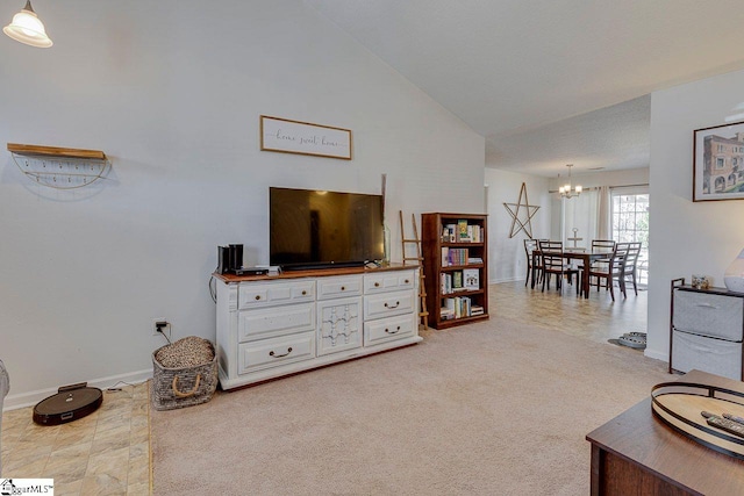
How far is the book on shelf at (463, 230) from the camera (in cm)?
410.5
